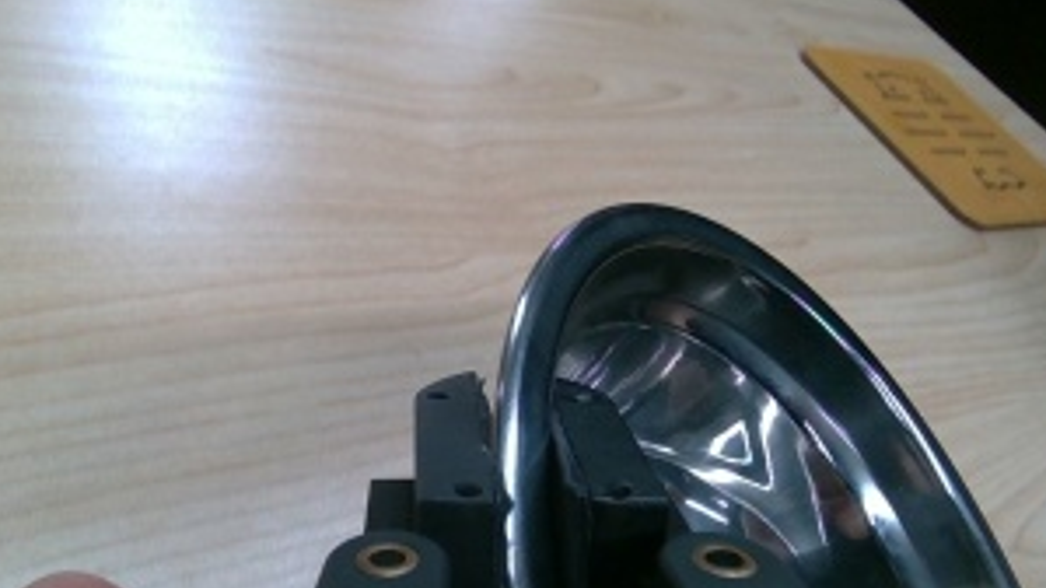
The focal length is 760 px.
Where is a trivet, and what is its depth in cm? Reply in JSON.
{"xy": [946, 138], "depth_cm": 41.2}
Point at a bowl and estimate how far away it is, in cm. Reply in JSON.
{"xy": [753, 439], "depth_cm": 17.0}
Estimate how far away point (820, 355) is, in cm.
17.3
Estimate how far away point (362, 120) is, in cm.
24.1
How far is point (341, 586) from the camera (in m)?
0.067
